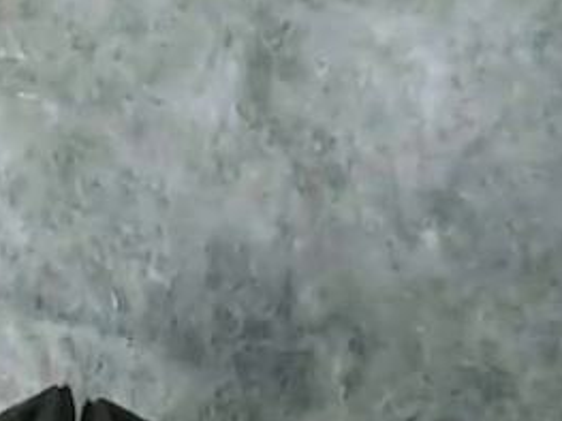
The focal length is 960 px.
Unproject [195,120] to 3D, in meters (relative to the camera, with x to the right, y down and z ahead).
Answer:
(-0.014, -0.014, 0.154)

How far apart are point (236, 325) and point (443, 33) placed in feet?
0.19

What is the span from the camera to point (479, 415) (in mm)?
159

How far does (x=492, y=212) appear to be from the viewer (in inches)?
6.31

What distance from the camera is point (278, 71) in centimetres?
15.6

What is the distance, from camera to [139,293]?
0.498 ft

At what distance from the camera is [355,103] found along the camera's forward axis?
157 mm

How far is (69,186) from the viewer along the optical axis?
0.15 m

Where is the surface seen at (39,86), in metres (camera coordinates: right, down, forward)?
(-0.038, -0.020, 0.151)

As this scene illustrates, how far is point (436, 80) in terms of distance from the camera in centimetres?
15.9

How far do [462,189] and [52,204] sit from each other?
6.5 centimetres

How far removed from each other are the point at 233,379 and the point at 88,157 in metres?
0.04

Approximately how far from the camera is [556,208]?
6.37 inches

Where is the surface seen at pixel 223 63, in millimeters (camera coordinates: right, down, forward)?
(-9, -23, 154)

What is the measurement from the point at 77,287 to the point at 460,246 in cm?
6.2

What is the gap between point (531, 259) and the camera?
16.1 cm

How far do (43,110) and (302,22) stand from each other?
4.3cm
